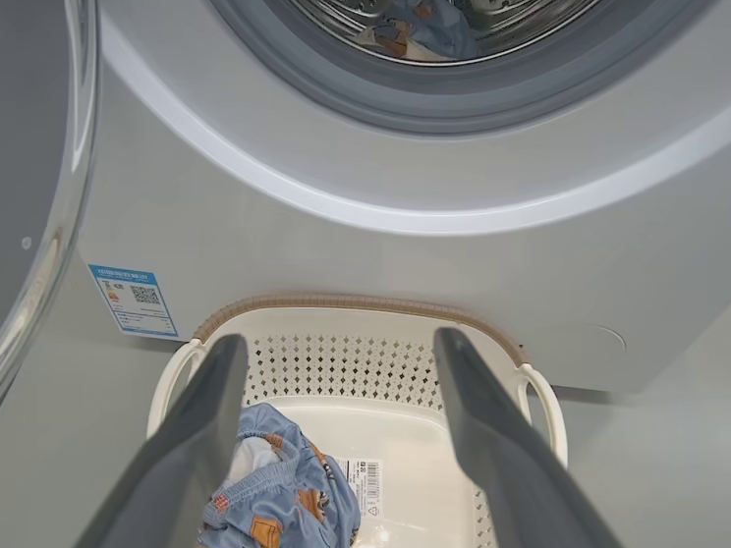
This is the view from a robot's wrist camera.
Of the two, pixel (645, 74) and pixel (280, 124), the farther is pixel (280, 124).
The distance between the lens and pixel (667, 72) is 29.5 centimetres.
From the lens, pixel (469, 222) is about 38.7 centimetres away.
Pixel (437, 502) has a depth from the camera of 46.3 centimetres.
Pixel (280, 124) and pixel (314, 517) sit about 30.2 centimetres from each other.
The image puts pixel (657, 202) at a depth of 35.3 centimetres.
